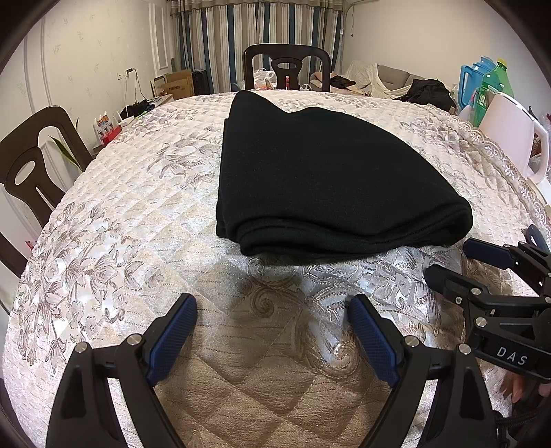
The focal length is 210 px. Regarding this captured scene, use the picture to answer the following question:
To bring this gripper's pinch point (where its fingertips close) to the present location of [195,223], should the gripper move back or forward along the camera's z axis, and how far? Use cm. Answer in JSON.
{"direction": "forward", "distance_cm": 2.6}

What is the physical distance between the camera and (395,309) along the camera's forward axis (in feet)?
0.36

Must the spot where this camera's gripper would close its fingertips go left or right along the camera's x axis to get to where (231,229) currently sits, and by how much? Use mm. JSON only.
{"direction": "left", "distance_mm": 21}

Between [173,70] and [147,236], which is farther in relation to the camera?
[173,70]

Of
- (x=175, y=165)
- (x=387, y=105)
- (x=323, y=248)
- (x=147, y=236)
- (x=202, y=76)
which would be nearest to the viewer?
(x=323, y=248)

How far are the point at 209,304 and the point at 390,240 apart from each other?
11.9 centimetres

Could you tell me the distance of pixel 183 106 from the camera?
0.41 m

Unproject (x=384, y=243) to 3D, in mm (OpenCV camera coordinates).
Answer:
(73, 4, 124)

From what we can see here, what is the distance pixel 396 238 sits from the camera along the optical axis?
12.4cm

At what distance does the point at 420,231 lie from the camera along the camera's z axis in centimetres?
12.3

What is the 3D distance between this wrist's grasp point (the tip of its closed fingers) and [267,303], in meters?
0.02

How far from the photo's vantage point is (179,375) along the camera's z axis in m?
0.09

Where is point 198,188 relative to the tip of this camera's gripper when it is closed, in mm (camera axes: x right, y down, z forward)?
(-68, -80, 54)

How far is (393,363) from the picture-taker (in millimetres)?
59

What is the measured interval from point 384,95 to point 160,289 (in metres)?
2.80

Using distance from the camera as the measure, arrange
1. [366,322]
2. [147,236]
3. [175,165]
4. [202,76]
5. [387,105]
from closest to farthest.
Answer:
[366,322], [147,236], [175,165], [387,105], [202,76]

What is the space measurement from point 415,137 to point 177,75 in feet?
11.85

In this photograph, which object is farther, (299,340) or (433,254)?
(433,254)

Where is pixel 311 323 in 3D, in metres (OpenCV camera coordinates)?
(0.021, 0.047, 0.107)

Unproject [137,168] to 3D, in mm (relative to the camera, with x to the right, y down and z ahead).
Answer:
(-170, -87, 219)

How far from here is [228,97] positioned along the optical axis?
17.34 inches

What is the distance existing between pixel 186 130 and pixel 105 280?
0.877ft

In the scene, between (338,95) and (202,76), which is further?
(202,76)

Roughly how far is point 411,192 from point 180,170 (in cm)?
22.2

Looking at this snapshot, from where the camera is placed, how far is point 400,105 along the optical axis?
1.371 ft

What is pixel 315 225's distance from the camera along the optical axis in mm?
113

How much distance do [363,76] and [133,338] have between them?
3.45 metres
